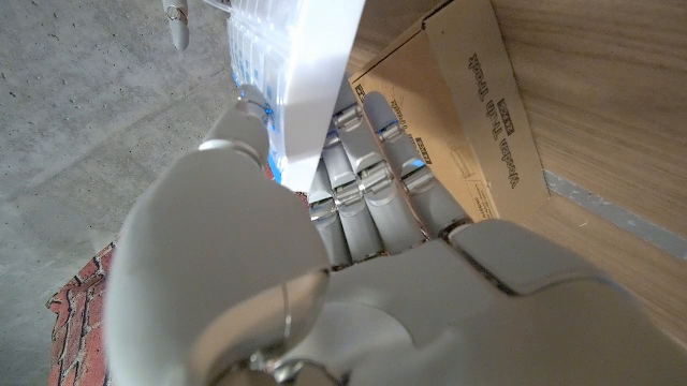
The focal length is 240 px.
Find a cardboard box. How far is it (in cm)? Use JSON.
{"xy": [440, 74], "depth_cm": 19.2}
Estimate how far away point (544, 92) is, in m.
0.20
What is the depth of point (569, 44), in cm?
17.2
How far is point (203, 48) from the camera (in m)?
0.72
